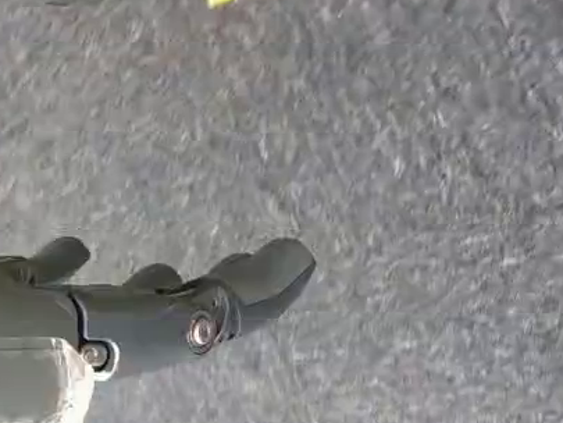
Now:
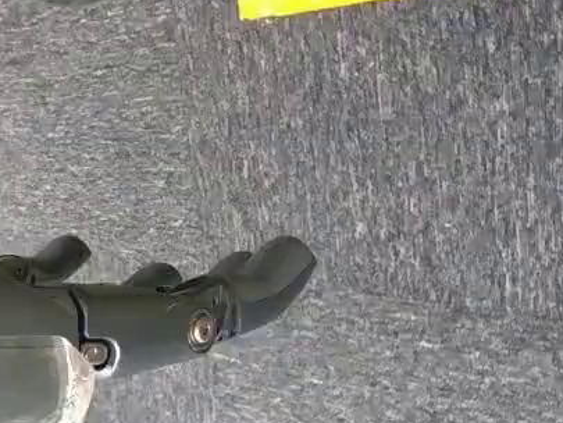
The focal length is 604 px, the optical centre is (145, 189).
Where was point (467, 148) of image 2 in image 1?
[476, 40]
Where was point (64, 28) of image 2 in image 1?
[48, 83]
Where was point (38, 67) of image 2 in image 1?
[34, 131]
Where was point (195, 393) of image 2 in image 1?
[288, 406]
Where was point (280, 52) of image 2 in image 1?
[259, 21]
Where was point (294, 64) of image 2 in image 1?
[277, 28]
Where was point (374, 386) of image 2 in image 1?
[472, 327]
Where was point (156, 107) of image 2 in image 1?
[158, 123]
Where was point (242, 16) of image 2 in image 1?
[212, 3]
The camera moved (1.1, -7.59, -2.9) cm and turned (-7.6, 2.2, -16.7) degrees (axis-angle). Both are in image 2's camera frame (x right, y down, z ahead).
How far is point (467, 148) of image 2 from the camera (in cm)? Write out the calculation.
Same point in image 1: (476, 40)
Lens distortion: small
With the camera's turn undone = (476, 40) rotated by (7.6, -2.2, 16.7) degrees = (497, 58)
Disparity in y = 58 - 148 = -90 px
Pixels from centre = 58 - 189 = -131 px
Depth = (focal length * move down - pixels from centre * move ahead) / disparity = (604 * (-7.59) - (-131) * (-2.9)) / (-90) = (-4584.36 - 379.9) / (-90) = -4964.26 / (-90) = 55.2 cm
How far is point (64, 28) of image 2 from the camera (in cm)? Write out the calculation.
Same point in image 1: (48, 83)
Lens distortion: small
With the camera's turn undone = (48, 83) rotated by (7.6, -2.2, 16.7) degrees = (68, -30)
Disparity in y = -30 - 28 = -58 px
Pixels from centre = -30 - 189 = -219 px
Depth = (focal length * move down - pixels from centre * move ahead) / disparity = (604 * (-7.59) - (-219) * (-2.9)) / (-58) = (-4584.36 - 635.1) / (-58) = -5219.46 / (-58) = 90.0 cm
